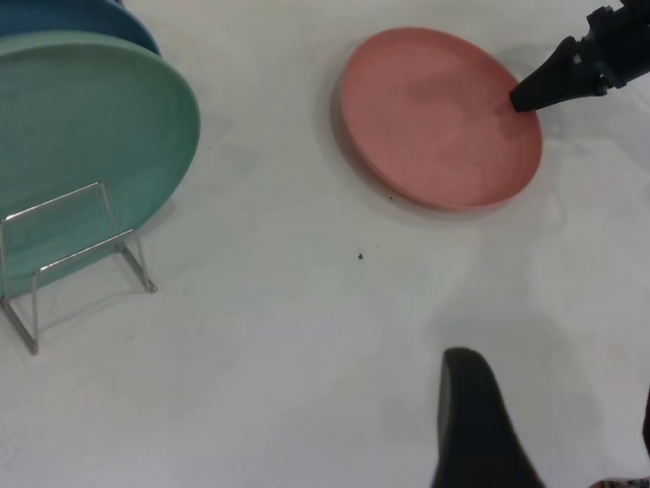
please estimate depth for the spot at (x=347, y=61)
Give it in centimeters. 56.6cm
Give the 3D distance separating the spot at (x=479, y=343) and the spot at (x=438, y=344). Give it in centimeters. 3.8cm
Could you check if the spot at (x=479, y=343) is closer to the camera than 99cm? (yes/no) yes
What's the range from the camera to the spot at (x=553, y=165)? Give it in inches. 24.5in
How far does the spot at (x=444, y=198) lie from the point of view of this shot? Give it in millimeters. 554mm
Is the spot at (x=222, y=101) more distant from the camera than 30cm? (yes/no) yes
